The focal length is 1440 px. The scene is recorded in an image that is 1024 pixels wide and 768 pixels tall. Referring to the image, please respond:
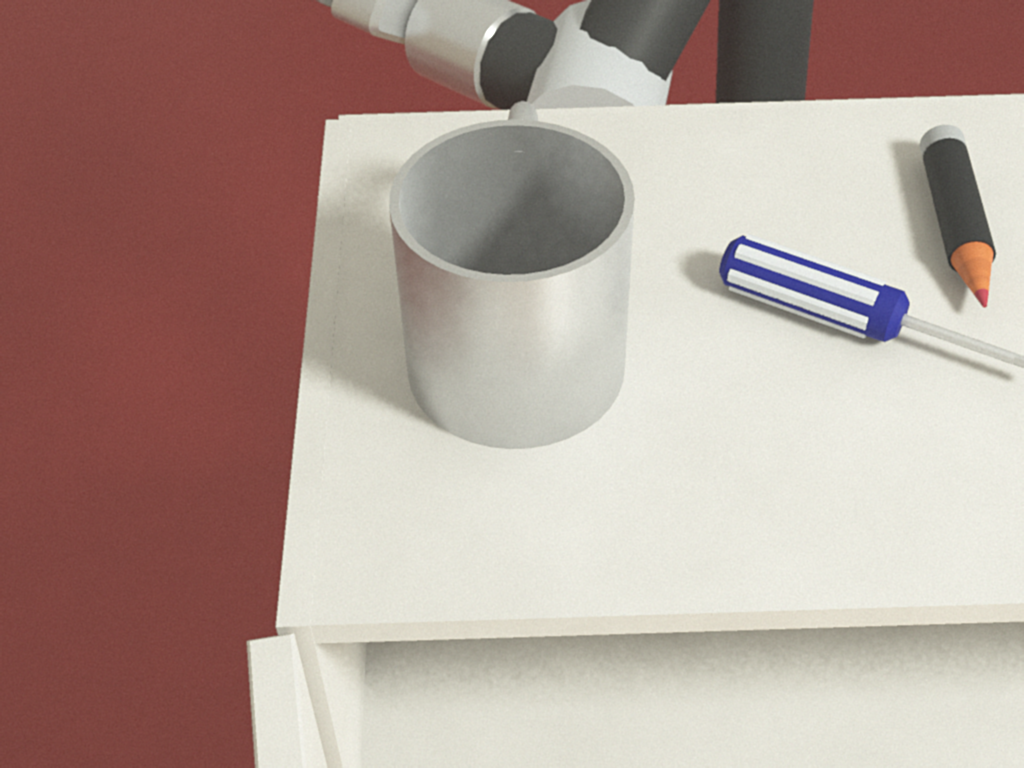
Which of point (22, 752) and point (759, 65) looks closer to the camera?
point (759, 65)

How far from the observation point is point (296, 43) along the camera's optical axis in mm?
3074

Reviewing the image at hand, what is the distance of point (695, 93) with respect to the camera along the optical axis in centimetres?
293.1

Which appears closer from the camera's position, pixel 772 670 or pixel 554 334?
pixel 554 334

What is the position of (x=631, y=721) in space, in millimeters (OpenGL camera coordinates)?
(47, -132, -562)

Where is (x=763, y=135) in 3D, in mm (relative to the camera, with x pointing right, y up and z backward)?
(101, 100, -580)

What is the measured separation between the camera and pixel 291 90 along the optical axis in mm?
2965

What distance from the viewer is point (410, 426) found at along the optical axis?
48.2 cm

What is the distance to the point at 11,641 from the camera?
6.893 ft

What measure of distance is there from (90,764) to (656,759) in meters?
1.60

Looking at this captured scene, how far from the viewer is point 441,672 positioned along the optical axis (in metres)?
0.58

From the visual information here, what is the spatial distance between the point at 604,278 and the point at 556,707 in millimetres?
208

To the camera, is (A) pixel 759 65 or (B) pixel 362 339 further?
(A) pixel 759 65

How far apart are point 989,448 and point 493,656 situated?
21.7 cm

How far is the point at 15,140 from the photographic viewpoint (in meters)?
2.87

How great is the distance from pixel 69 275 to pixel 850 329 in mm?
2310

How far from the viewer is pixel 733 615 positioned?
433 millimetres
